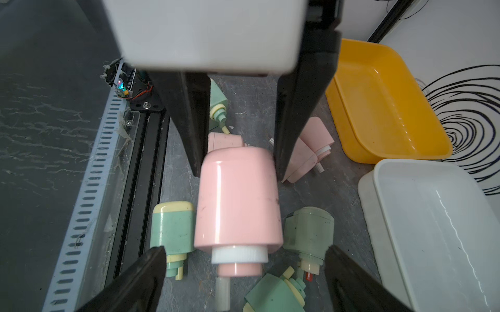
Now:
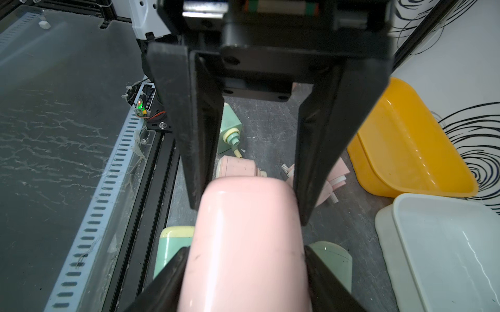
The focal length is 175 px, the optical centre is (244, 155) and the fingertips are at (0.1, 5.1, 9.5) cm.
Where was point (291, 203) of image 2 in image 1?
[269, 165]
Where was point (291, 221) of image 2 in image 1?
[269, 177]
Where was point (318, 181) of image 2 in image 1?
[288, 146]
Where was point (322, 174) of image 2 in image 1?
[292, 140]
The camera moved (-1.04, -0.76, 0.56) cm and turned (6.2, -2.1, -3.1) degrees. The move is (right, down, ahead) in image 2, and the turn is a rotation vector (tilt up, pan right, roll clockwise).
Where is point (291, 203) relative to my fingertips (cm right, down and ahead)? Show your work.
Match in image 1: (269, 165)
Lens distortion: small
Corrected for the turn = (269, 165) rotated by (-6.2, 2.1, 3.1) degrees = (275, 186)
Shift in y = 186 - 203 = -17 px
Pixels from centre = 186 - 155 = 31 px
Depth = (focal length * move down - pixels from centre * move ahead) / shift = (175 * (-0.76) - 31 * 0.56) / (-17) = (-133 - 17.36) / (-17) = -150.36 / (-17) = 8.8 cm
Right of the camera = (x - centre x) * depth / focal length = (291 - 244) * 8.8 / 175 = 2.4 cm
Down from the camera = (y - centre y) * depth / focal length = (203 - 155) * 8.8 / 175 = 2.4 cm
Offset = (right, down, depth) - fingertips = (2.4, 2.4, 8.8) - (0.1, 5.1, 9.5) = (2.3, -2.7, -0.7) cm
Between the fingers? no
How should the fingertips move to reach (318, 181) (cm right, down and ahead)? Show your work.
Match in image 1: (288, 146)
Lens distortion: small
Corrected for the turn = (288, 146) rotated by (-6.2, 2.1, 3.1) degrees = (295, 168)
Shift in x = 295 - 318 = -23 px
Pixels from centre = 295 - 244 = 51 px
Depth = (focal length * move right - pixels from centre * move ahead) / shift = (175 * (-1.04) - 51 * 0.56) / (-23) = (-182 - 28.56) / (-23) = -210.56 / (-23) = 9.2 cm
Right of the camera = (x - centre x) * depth / focal length = (318 - 244) * 9.2 / 175 = 3.9 cm
Down from the camera = (y - centre y) * depth / focal length = (181 - 155) * 9.2 / 175 = 1.4 cm
Offset = (right, down, depth) - fingertips = (3.9, 1.4, 9.2) - (0.1, 5.1, 9.5) = (3.8, -3.7, -0.3) cm
Between the fingers? no
